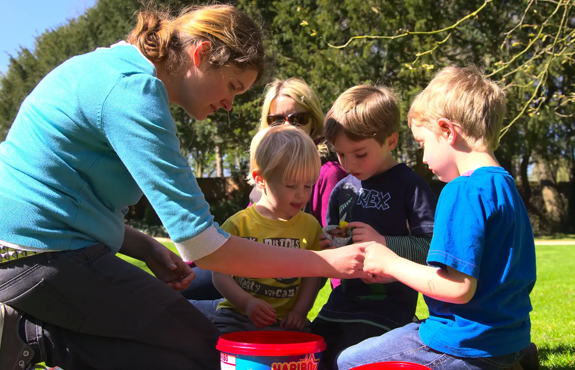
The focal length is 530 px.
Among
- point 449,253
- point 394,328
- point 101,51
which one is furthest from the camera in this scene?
point 394,328

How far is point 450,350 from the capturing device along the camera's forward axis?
2215mm

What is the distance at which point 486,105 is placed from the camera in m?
2.36

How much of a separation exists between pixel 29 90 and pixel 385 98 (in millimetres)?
27841

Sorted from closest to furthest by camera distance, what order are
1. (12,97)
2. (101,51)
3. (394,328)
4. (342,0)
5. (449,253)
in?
(449,253) → (101,51) → (394,328) → (342,0) → (12,97)

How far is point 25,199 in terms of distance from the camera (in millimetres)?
2236

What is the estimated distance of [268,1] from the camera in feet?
60.5

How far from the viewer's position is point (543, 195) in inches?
896

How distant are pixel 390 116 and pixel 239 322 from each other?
5.04 feet

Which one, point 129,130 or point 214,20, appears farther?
point 214,20

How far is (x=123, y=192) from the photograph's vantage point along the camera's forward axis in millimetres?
2473

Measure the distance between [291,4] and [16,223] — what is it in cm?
1658

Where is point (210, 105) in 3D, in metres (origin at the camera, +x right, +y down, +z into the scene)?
(-0.39, -0.41, 2.71)

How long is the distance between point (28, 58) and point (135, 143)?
30.0m

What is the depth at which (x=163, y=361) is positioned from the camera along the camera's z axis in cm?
259

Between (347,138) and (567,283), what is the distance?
24.0 ft

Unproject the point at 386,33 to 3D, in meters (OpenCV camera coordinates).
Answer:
(3.00, -4.57, 16.02)

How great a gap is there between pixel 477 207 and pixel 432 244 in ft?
0.75

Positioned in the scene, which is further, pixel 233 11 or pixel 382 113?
pixel 382 113

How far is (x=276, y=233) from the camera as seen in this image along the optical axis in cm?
311

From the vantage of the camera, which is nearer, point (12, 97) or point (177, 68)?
point (177, 68)

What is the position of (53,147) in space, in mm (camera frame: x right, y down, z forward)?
(-1009, -163, 2281)

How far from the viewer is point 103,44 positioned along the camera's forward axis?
2181 centimetres
